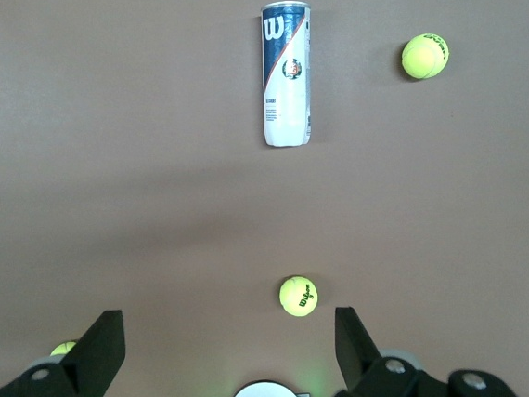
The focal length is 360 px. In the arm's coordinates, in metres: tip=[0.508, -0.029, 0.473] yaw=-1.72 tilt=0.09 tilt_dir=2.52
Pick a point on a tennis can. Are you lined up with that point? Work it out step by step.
Tennis can: at (287, 73)
Going straight down, the gripper lands at: (255, 164)
Gap right in the picture ≈ 0.051 m
Gap up in the picture ≈ 0.145 m
Picture right, in the arm's axes = (cos(yaw), sin(yaw)) = (cos(-1.72), sin(-1.72)) = (-0.149, -0.989)
Picture up, in the arm's axes = (-sin(yaw), cos(yaw)) = (0.989, -0.149)
Move = gap right · picture right + gap up · picture up = 0.051 · (-0.149, -0.989) + 0.145 · (0.989, -0.149) = (0.136, -0.072) m
New position = tip + move = (0.508, -0.029) + (0.136, -0.072) = (0.644, -0.101) m
Length of the move = √(0.136² + (-0.072)²) = 0.154 m
Lined up (within 0.02 m)? 0.154 ≥ 0.02, so no
